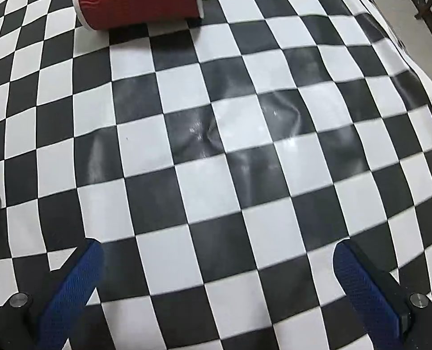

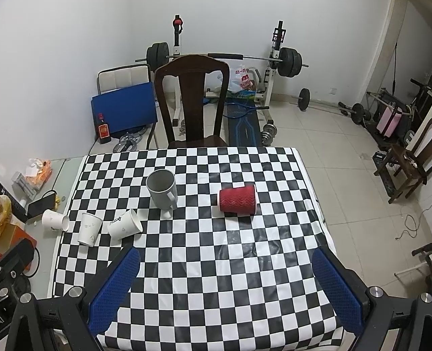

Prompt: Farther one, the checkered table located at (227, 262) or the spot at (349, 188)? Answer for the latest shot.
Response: The spot at (349, 188).

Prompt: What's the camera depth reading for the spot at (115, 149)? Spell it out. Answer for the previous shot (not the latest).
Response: Twenty centimetres.

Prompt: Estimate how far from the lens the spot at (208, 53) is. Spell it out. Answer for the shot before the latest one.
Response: Twenty-two centimetres.

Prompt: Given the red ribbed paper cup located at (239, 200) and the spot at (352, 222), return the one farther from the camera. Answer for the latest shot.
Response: The spot at (352, 222).

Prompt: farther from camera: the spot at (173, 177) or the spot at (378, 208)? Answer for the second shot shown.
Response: The spot at (378, 208).

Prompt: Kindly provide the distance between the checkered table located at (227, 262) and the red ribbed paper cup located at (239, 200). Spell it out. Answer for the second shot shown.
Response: Seventeen centimetres.

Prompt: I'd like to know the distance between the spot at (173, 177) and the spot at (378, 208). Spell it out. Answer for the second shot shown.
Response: One hundred eighty-four centimetres.

